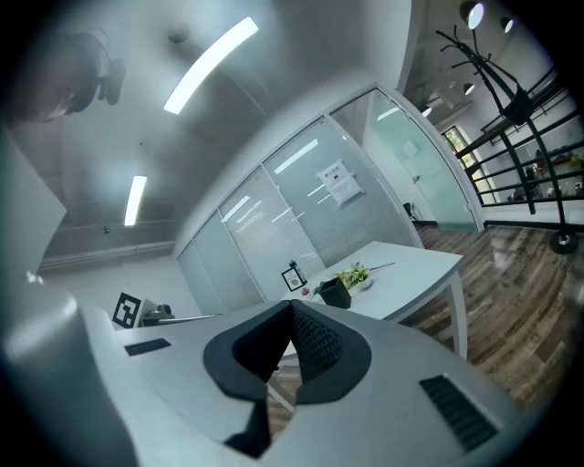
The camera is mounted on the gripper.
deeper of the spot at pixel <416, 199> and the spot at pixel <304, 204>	spot at pixel <416, 199>
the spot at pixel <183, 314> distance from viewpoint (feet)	8.5
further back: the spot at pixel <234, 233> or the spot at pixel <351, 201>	spot at pixel <234, 233>
